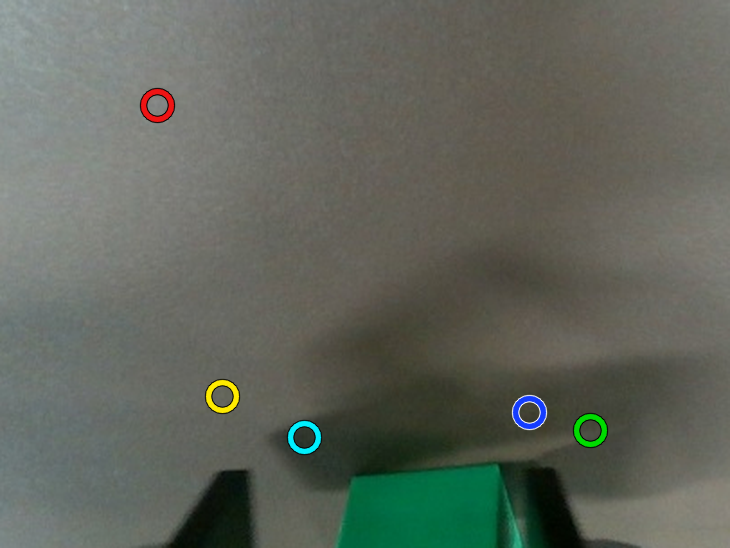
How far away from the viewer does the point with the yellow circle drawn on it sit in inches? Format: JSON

{"result_in": 6.5}

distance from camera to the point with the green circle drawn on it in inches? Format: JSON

{"result_in": 6.0}

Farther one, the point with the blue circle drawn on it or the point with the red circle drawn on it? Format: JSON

{"result": "point with the blue circle drawn on it"}

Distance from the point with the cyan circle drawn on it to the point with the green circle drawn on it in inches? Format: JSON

{"result_in": 2.6}

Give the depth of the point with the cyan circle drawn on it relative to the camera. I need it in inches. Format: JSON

{"result_in": 6.6}

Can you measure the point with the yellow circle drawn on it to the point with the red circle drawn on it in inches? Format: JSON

{"result_in": 2.7}

